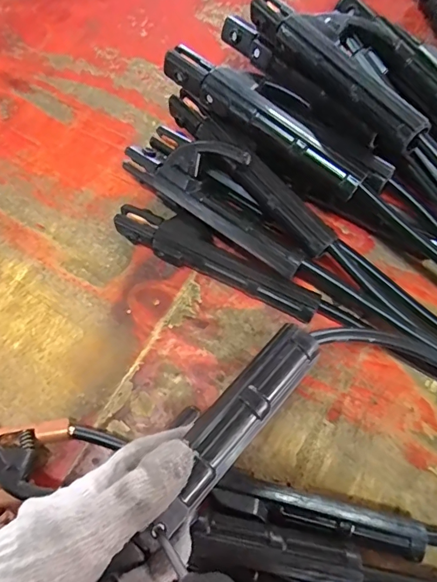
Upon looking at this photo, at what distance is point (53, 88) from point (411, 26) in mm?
415

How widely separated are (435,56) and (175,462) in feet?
1.562

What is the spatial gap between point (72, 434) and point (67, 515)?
0.134 metres

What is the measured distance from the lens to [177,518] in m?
0.230

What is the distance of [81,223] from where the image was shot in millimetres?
417

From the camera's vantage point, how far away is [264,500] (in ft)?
1.017

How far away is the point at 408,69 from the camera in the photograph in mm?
381

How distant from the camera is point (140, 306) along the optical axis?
389 mm

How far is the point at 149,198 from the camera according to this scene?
42.2cm

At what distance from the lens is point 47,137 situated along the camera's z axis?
17.84 inches

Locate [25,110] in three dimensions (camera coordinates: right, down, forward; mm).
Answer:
(-210, -196, 464)

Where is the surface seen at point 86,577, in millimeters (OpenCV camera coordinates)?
(-63, 137, 203)

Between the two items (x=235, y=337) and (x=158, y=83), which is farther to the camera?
(x=158, y=83)

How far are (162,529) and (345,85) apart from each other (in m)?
0.341

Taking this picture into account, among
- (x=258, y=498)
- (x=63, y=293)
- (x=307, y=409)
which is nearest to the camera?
(x=258, y=498)

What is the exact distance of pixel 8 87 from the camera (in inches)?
19.02

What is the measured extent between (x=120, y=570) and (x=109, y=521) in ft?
0.105

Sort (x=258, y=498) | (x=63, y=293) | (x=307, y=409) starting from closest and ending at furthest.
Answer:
(x=258, y=498), (x=307, y=409), (x=63, y=293)

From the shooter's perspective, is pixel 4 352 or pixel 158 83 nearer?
pixel 4 352

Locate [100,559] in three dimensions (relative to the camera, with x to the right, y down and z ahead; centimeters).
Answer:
(-5.7, 13.0, 20.7)

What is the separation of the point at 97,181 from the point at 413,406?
1.181 ft

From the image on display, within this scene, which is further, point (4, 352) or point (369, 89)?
point (4, 352)

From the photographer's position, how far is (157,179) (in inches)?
15.50
